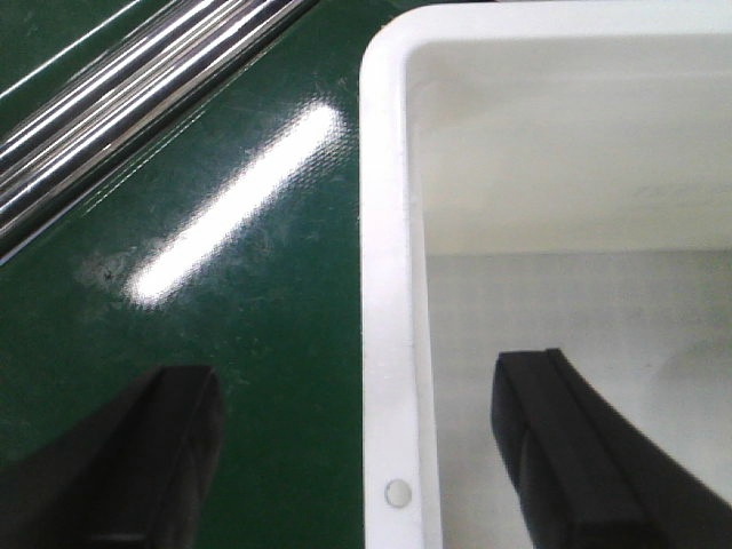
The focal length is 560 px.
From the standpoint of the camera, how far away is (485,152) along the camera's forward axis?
24.0 cm

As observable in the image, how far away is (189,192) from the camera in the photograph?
0.417 meters

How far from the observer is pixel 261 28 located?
0.466 metres

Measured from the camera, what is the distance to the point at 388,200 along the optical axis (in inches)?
6.61

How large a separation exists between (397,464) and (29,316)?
0.341 meters

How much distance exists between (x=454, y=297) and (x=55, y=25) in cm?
39.5

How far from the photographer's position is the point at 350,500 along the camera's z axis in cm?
34.7

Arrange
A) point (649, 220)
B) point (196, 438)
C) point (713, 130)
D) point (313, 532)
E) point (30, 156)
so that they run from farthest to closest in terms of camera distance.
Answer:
point (30, 156) → point (313, 532) → point (649, 220) → point (713, 130) → point (196, 438)

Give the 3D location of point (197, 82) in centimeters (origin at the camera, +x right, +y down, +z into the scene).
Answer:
(-12.2, -13.3, 45.1)

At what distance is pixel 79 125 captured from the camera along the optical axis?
1.441ft

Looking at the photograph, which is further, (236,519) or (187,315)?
(187,315)

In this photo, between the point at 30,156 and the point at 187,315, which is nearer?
the point at 187,315

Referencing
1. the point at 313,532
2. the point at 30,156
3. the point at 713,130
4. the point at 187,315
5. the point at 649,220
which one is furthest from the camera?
the point at 30,156

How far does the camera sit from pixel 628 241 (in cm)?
34.2

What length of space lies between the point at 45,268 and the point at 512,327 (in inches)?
12.67

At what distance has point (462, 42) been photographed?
18.0 cm

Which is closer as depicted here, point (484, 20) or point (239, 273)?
point (484, 20)

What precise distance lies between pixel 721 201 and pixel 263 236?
0.900 ft

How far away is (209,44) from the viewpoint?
46.2 centimetres

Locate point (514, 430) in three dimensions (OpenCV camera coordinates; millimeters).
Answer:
(27, 30, 95)

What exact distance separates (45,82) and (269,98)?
18.1 cm

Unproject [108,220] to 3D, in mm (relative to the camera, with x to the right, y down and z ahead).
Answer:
(-176, -22, 413)

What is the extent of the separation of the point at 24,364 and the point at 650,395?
395 millimetres
